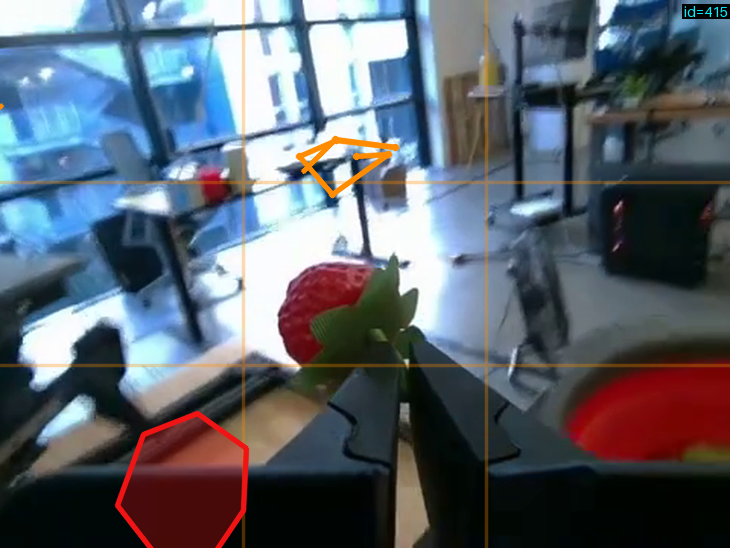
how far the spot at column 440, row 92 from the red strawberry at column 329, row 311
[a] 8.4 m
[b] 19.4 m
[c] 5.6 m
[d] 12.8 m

c

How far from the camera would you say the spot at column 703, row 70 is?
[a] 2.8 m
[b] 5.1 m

a

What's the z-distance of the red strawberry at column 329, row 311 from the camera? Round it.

0.1 m.

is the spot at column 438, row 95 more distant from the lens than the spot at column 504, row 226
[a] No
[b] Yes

b

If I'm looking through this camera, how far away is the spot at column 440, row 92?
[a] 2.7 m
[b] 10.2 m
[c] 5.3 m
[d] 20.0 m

c

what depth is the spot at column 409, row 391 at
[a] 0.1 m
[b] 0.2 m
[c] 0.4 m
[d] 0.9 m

a

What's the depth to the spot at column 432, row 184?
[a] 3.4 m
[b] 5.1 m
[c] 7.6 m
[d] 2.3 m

b

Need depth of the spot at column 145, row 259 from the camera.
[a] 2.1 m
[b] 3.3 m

b

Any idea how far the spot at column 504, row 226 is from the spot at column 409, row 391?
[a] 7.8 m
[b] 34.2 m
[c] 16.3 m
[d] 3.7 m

d

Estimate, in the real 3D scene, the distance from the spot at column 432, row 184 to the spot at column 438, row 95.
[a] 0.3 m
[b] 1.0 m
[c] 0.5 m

b

